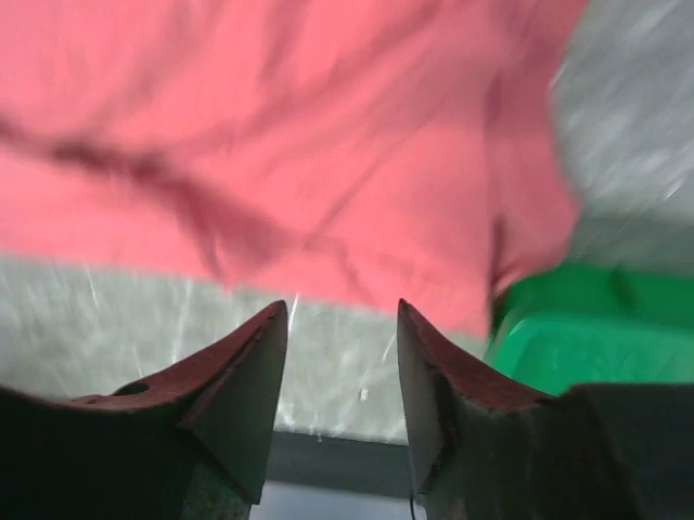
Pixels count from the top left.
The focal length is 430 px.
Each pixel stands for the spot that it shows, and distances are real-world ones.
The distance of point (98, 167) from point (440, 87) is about 8.0 inches.
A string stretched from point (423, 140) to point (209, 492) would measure 7.2 inches.
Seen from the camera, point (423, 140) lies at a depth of 8.5 inches.
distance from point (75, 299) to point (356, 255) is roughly 9.5 inches
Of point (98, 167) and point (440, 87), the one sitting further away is point (98, 167).
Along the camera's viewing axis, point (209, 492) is 2.9 inches out.
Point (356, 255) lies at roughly 10.5 inches from the camera.
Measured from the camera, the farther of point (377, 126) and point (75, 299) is point (75, 299).
